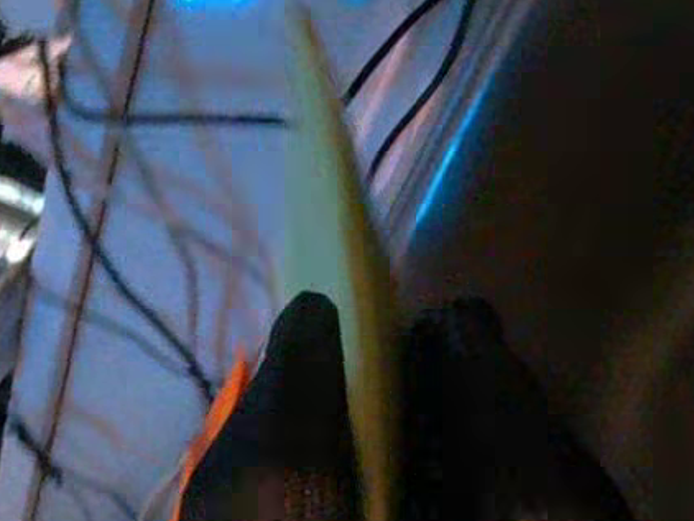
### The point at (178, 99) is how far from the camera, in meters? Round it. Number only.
0.46

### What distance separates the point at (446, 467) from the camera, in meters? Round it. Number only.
0.07

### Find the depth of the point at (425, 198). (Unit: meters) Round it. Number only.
0.38

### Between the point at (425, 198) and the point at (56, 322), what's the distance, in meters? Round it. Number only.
0.35

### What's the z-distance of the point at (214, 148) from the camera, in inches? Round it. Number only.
19

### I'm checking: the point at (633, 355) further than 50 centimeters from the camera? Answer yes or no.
no

